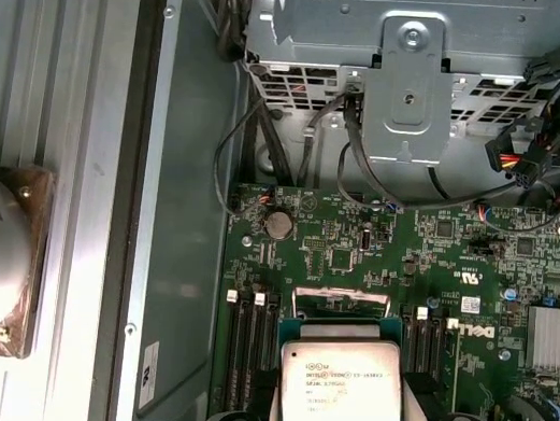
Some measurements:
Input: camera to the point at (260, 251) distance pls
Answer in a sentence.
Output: The point at (260, 251) appears at a camera distance of 32.5 centimetres.
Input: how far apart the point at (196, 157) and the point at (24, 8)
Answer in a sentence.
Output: The distance of the point at (196, 157) from the point at (24, 8) is about 27.1 centimetres.
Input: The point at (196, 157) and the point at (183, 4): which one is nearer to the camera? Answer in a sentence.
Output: Between the point at (196, 157) and the point at (183, 4), the lens is nearest to the point at (183, 4).
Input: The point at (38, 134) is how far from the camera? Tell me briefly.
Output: The depth of the point at (38, 134) is 38.1 centimetres.
